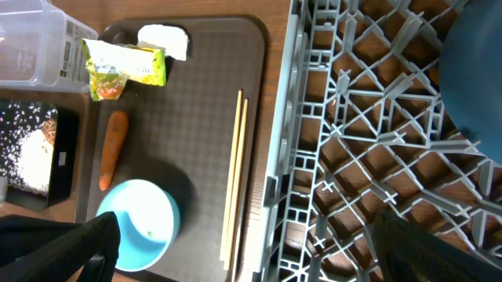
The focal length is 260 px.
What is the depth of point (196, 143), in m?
0.380
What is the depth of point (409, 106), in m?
0.291
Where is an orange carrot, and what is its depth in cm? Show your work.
Location: (118, 128)
Endpoints: (101, 189), (121, 111)
Size in pixels = √((121 - 101)² + (189 - 111)²) = 81 px
True size ≈ 13.4 cm
Depth = focal length · true size / size in pixels = 260 · 13.4 / 81 = 43.0 cm
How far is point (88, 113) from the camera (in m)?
0.447
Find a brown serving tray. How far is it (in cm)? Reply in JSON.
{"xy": [175, 155], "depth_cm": 39.0}
